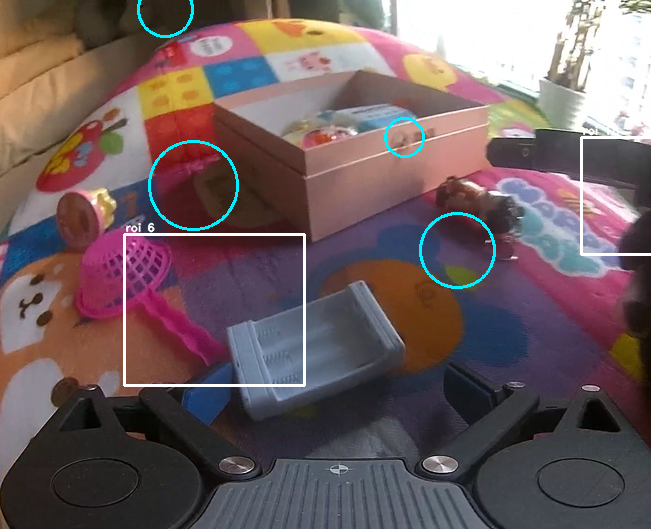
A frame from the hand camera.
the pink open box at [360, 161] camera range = 219 mm.
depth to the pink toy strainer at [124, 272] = 198 mm.
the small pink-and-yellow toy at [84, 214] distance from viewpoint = 238 mm.
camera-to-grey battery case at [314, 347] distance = 156 mm.
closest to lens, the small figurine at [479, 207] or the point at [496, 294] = The point at [496, 294].
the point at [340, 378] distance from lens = 142 mm.
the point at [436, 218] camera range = 252 mm.
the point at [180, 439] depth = 67 mm.
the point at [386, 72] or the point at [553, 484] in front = The point at [553, 484].
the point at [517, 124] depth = 473 mm.
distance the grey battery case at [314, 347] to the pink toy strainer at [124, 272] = 136 mm.
